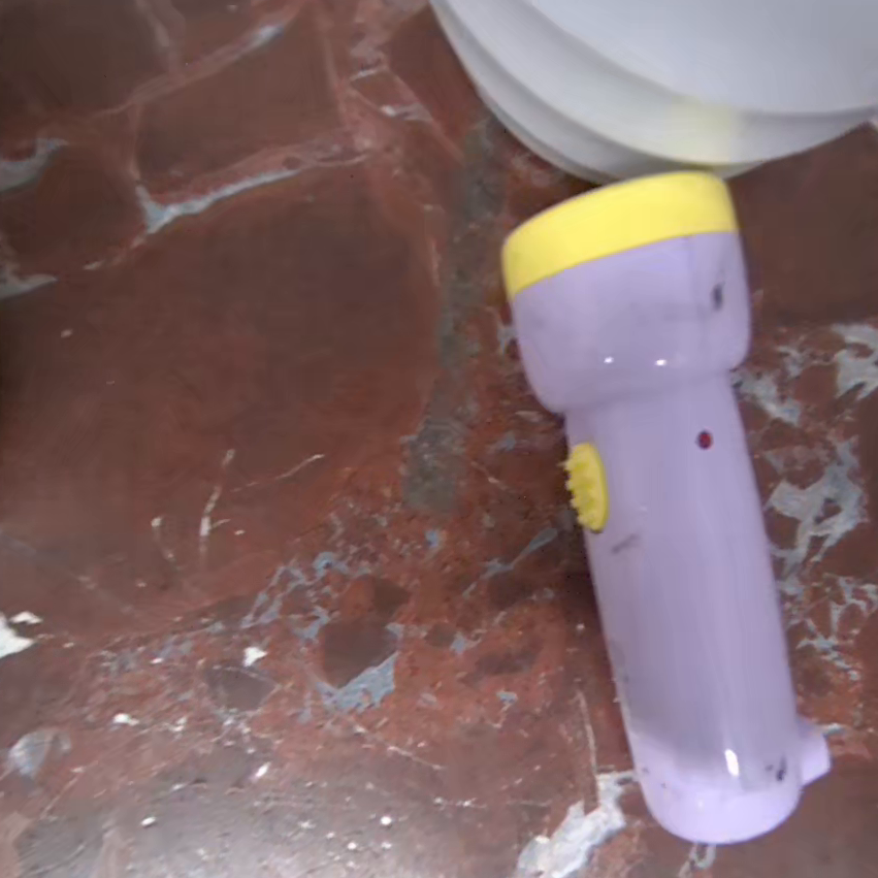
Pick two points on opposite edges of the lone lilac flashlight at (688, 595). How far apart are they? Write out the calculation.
Real span ≈ 12.1 cm
Endpoints: (607, 186), (738, 841)
Span in pixels = √((738 − 607)² + (841 − 186)²) = 668 px
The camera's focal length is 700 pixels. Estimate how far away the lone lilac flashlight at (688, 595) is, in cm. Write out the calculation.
Depth = focal length × real span ÷ span in pixels = 700 × 12.1 ÷ 668 = 12.7 cm
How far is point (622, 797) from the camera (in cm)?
17.2
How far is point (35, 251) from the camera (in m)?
0.14
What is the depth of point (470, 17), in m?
0.11
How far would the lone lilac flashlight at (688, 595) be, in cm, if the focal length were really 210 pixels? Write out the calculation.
Depth = focal length × real span ÷ span in pixels = 210 × 12.1 ÷ 668 = 3.8 cm
